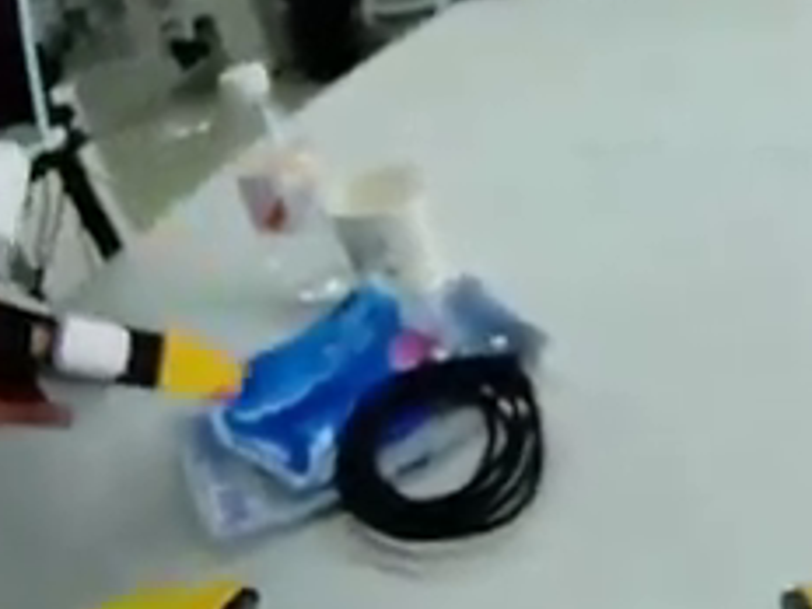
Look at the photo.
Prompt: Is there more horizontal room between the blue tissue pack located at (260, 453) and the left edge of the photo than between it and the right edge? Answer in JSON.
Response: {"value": "no"}

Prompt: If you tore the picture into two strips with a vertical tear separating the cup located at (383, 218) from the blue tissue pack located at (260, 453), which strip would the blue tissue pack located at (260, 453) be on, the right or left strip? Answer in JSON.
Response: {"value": "left"}

